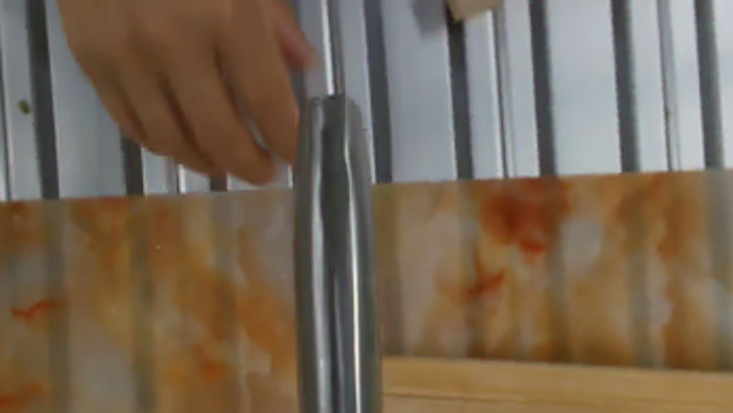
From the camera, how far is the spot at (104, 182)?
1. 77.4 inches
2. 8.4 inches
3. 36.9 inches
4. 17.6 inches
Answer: 4. 17.6 inches
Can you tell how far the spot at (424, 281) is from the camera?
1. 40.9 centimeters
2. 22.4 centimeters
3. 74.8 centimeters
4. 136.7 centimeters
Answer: 1. 40.9 centimeters
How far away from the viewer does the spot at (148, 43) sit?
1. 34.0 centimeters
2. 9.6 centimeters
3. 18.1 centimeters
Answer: 1. 34.0 centimeters
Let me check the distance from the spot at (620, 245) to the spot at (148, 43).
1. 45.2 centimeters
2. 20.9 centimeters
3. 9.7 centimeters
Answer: 2. 20.9 centimeters
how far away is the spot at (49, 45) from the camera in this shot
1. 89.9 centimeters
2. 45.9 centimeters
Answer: 2. 45.9 centimeters
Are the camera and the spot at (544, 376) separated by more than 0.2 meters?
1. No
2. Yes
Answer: 2. Yes
